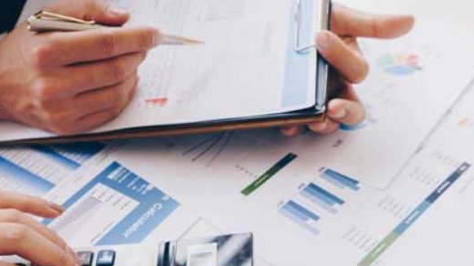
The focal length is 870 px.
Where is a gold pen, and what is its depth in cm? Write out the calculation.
Location: (82, 25)
Opposite edges: (26, 20), (201, 42)
Span in the image = √((201 - 26)² + (42 - 20)²) = 176 px
Real span ≈ 13.0 cm
Distance from the camera = focal length · real span / span in the image = 870 · 13.0 / 176 = 64.3 cm
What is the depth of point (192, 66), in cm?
67.8
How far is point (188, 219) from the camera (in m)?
0.617
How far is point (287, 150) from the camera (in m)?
0.666
